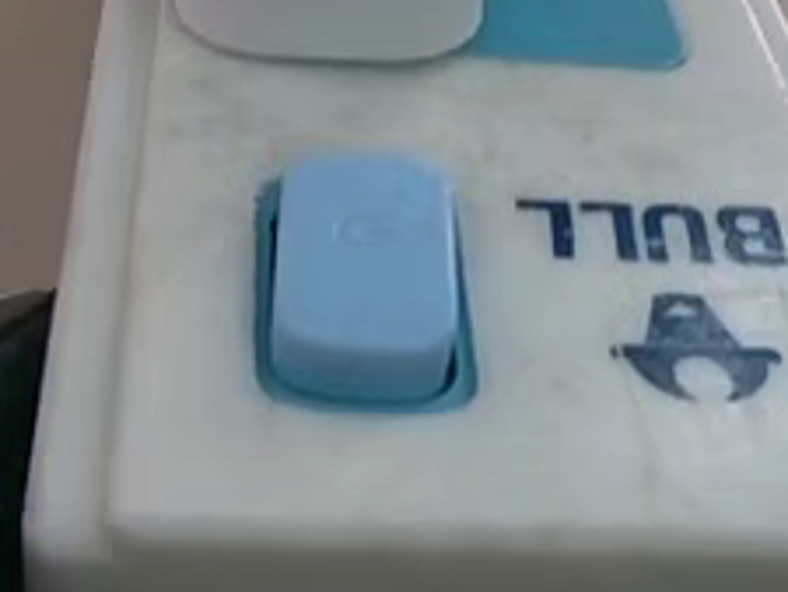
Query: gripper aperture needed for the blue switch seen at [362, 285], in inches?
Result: 0.4 in
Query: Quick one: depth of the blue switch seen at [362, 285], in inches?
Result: 3.3 in
